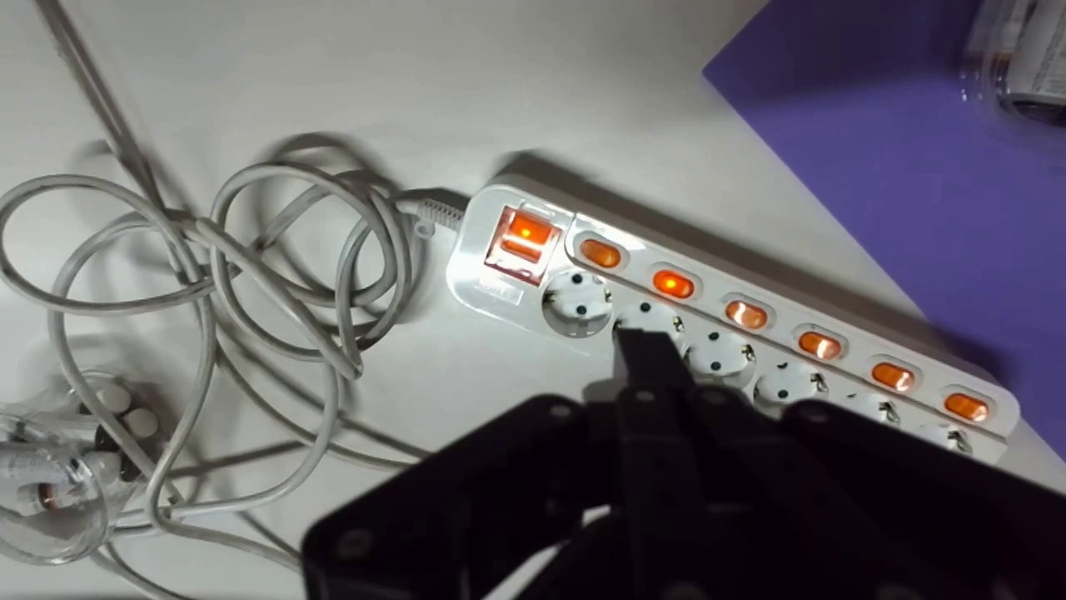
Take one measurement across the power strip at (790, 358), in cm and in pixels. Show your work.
Physical size ≈ 31.1 cm
Edges: (461, 228), (1005, 444)
Size in the image = sqrt((1005 - 461)^2 + (444 - 228)^2) = 585 px
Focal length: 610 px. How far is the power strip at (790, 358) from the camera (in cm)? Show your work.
Depth = focal length * physical size / size in the image = 610 * 31.1 / 585 = 32.4 cm
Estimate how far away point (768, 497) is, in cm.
9.2
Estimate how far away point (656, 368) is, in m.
0.144
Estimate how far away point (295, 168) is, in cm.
33.3
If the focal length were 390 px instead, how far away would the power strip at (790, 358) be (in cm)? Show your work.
Depth = focal length * physical size / size in the image = 390 * 31.1 / 585 = 20.7 cm
